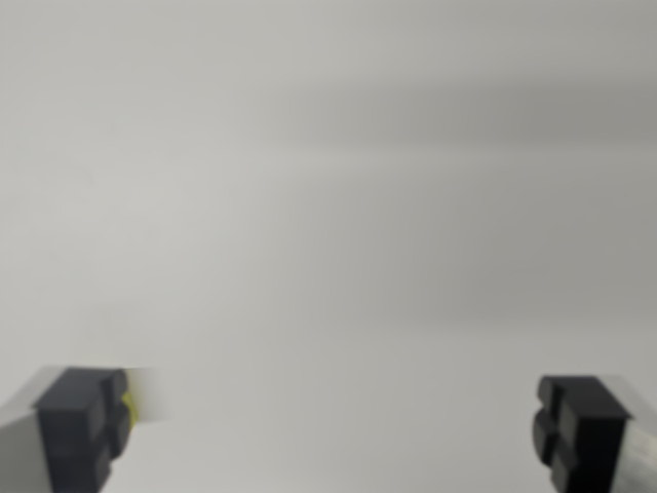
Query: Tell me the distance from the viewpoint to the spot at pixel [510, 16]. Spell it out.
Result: Seventeen inches
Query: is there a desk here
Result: Yes
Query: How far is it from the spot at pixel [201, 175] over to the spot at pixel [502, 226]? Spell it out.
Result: Ten inches
